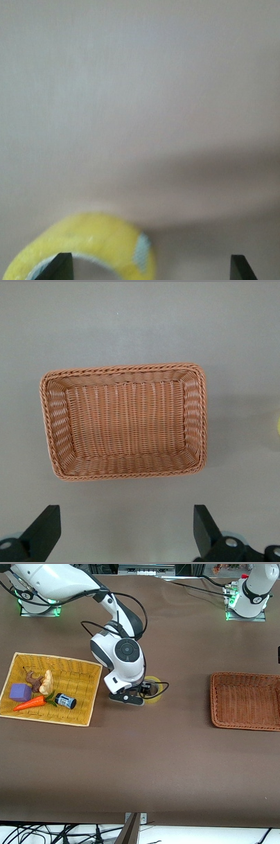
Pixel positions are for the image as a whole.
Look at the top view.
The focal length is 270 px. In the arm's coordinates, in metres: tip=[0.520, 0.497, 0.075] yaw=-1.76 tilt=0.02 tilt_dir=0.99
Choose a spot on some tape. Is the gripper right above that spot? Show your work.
Tape: pixel (87, 235)
Spot straight below the gripper: (161, 219)
Gap right in the picture ≈ -0.053 m
Gap up in the picture ≈ 0.003 m
Picture right, in the arm's axes = (cos(yaw), sin(yaw)) = (cos(-1.76), sin(-1.76)) = (-0.188, -0.982)
Picture up, in the arm's axes = (-sin(yaw), cos(yaw)) = (0.982, -0.188)
Move = gap right × picture right + gap up × picture up = -0.053 × (-0.188, -0.982) + 0.003 × (0.982, -0.188) = (0.013, 0.051) m
New position = tip + move = (0.520, 0.497) + (0.013, 0.051) = (0.533, 0.548) m
Distance to move = √(0.013² + 0.051²) = 0.053 m
Lined up (within 0.02 m)? 0.053 ≥ 0.02, so no
